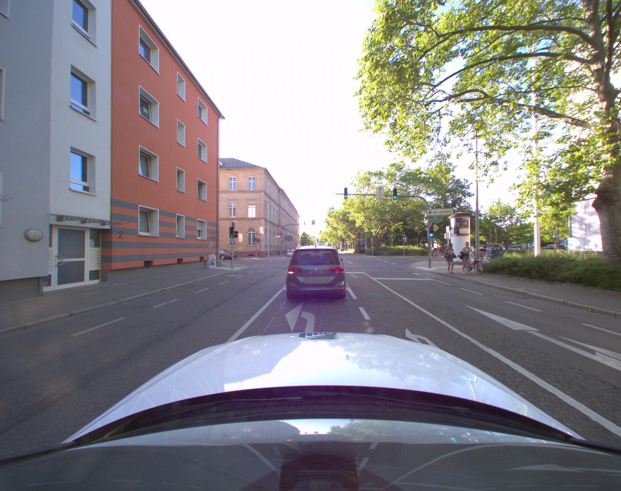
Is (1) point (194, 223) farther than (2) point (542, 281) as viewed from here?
Yes

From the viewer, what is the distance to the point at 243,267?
1864 centimetres

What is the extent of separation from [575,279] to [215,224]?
20014 mm

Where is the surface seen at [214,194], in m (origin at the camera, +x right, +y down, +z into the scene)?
(-7.84, -3.81, 18.23)

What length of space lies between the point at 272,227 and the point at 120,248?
105 feet

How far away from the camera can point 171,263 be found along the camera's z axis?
13.1m

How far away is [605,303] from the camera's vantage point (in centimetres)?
619

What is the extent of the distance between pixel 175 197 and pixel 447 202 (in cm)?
3899

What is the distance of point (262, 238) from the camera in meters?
35.5

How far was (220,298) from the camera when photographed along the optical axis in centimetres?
734

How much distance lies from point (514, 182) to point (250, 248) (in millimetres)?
31096

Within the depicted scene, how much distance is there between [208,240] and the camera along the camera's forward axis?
17.2 metres

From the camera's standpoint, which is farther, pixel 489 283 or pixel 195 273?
pixel 195 273

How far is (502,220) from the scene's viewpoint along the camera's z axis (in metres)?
40.4

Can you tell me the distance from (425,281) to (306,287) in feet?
23.1

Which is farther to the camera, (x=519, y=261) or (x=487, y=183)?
(x=487, y=183)

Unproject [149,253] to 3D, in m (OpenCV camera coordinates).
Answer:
(-8.02, 0.44, 11.29)

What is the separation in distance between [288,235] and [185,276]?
4626 centimetres

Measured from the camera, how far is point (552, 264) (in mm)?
9564

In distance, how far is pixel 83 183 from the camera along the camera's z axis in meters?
8.49

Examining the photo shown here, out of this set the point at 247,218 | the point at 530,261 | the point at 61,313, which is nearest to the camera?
the point at 61,313

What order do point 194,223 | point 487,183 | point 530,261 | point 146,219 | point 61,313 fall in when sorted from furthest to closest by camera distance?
point 194,223, point 487,183, point 146,219, point 530,261, point 61,313

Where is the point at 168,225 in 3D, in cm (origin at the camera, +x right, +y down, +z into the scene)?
(-796, -99, 1268)
